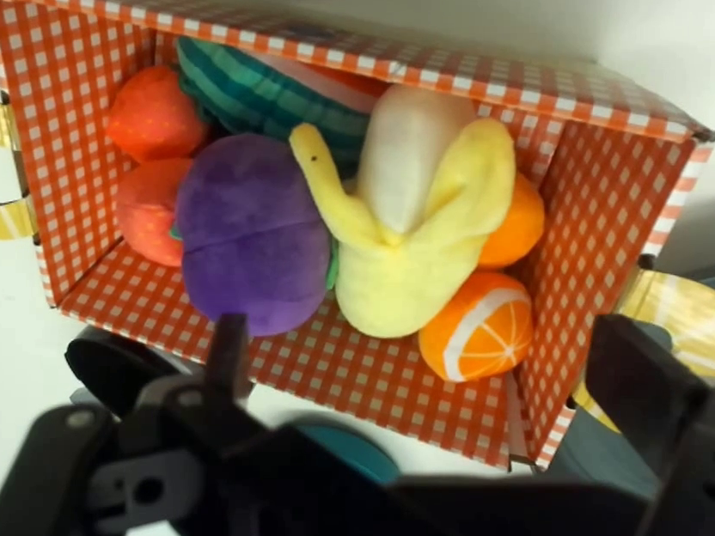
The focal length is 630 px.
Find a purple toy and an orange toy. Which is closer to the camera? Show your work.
Purple toy: at (253, 234), depth ≈ 24.5 cm
Orange toy: at (475, 337), depth ≈ 28.3 cm
Depths: 24.5 < 28.3
Closer to the camera: purple toy
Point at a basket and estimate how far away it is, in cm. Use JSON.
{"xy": [613, 150], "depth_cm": 23.9}
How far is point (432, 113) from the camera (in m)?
0.226
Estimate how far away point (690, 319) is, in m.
0.210
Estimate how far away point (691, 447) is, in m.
0.094
